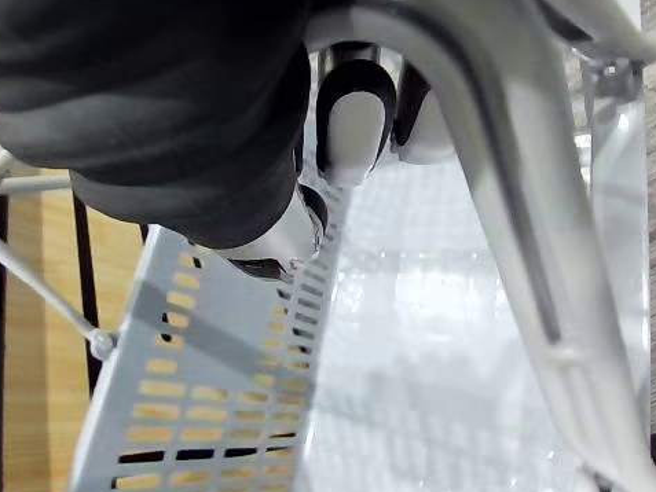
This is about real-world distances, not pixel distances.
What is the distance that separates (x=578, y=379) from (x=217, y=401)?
262 mm

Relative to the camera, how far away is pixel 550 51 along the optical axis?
2.44 inches

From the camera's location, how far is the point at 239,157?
0.066 meters

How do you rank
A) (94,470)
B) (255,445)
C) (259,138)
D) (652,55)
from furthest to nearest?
1. (255,445)
2. (94,470)
3. (652,55)
4. (259,138)

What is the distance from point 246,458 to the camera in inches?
12.02

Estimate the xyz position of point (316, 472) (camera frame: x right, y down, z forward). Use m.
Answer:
(-0.009, 0.171, 0.322)

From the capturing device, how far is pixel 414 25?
6.2 centimetres

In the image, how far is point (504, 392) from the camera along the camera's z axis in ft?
0.927

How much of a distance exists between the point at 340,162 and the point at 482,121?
1.68 inches

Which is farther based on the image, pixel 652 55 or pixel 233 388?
pixel 233 388

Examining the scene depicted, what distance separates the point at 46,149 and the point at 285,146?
1.46 inches

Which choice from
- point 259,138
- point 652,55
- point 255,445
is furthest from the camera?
point 255,445

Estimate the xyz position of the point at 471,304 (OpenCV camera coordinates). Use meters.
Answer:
(0.099, 0.041, 0.308)

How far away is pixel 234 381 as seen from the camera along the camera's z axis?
0.302 m

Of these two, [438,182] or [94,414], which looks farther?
[438,182]

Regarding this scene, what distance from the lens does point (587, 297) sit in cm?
7.1

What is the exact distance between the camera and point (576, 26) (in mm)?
83

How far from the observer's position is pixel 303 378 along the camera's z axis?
339 millimetres

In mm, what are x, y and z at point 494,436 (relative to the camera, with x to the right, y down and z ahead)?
(103, 119, 279)

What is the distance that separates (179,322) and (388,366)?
0.157 m

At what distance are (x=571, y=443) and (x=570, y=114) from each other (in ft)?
0.215

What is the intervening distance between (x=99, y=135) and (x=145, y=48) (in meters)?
0.016

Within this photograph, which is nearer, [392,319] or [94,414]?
[94,414]
